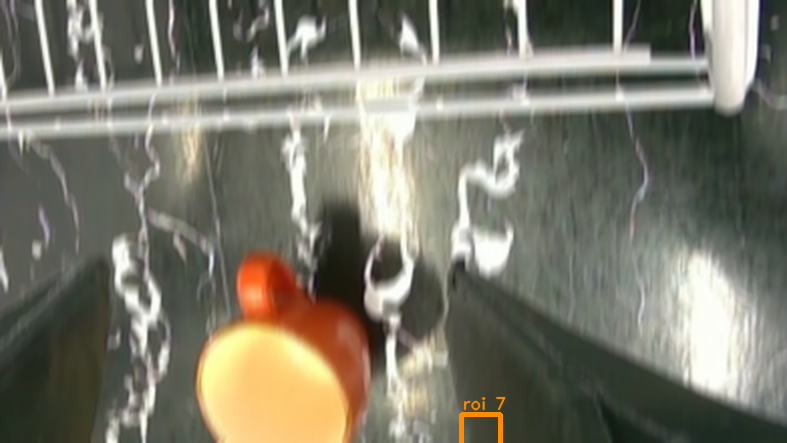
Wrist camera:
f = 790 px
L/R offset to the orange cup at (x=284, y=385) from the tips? Right by 3 millimeters
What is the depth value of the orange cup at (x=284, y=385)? 288 millimeters
